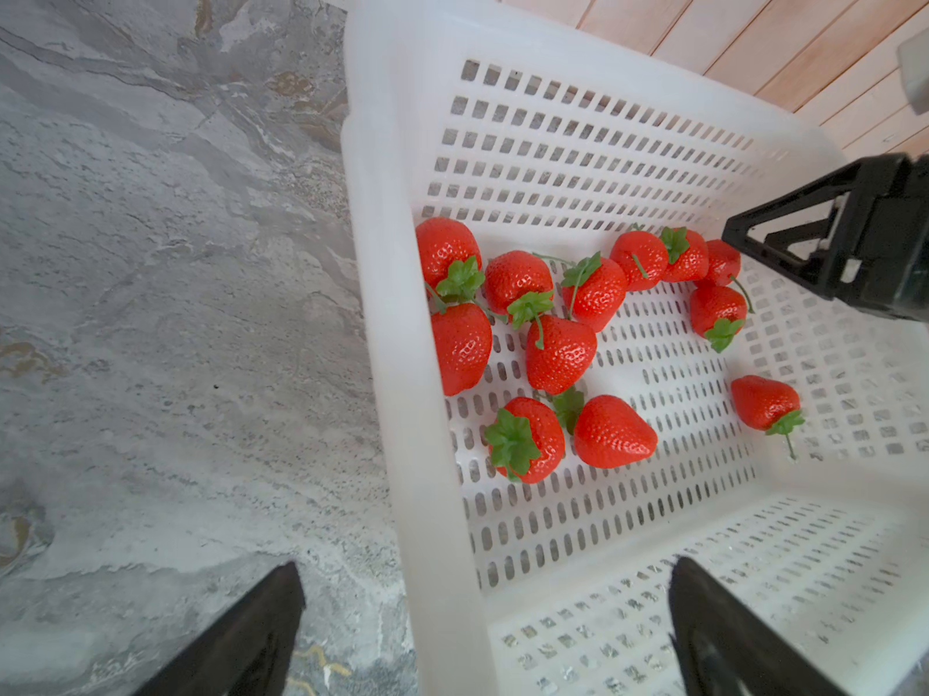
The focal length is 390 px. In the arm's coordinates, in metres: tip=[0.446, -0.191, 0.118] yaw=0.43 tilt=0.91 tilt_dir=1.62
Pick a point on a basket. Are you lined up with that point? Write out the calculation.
Basket: at (382, 303)
Going straight down, the gripper lands at: (484, 576)
Gap right in the picture ≈ -0.031 m
Gap up in the picture ≈ 0.063 m
Picture right, in the arm's axes = (cos(yaw), sin(yaw)) = (cos(0.43), sin(0.43)) = (0.909, 0.417)
Picture up, in the arm's axes = (-sin(yaw), cos(yaw)) = (-0.417, 0.909)
Move = gap right · picture right + gap up · picture up = -0.031 · (0.909, 0.417) + 0.063 · (-0.417, 0.909) = (-0.054, 0.044) m
Goal = tip + move = (0.446, -0.191) + (-0.054, 0.044) = (0.392, -0.147) m
Distance to move = √((-0.054)² + 0.044²) = 0.070 m
Lined up (within 0.02 m)? 0.070 ≥ 0.02, so no
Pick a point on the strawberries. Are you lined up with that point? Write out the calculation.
Strawberries: at (559, 355)
Going straight down, the gripper lands at: (484, 576)
Gap right in the picture ≈ 0.072 m
Gap up in the picture ≈ 0.085 m
Picture right, in the arm's axes = (cos(yaw), sin(yaw)) = (cos(0.43), sin(0.43)) = (0.909, 0.417)
Picture up, in the arm's axes = (-sin(yaw), cos(yaw)) = (-0.417, 0.909)
Move = gap right · picture right + gap up · picture up = 0.072 · (0.909, 0.417) + 0.085 · (-0.417, 0.909) = (0.030, 0.107) m
Goal = tip + move = (0.446, -0.191) + (0.030, 0.107) = (0.476, -0.084) m
Distance to move = √(0.030² + 0.107²) = 0.111 m
Lined up (within 0.02 m)? 0.111 ≥ 0.02, so no
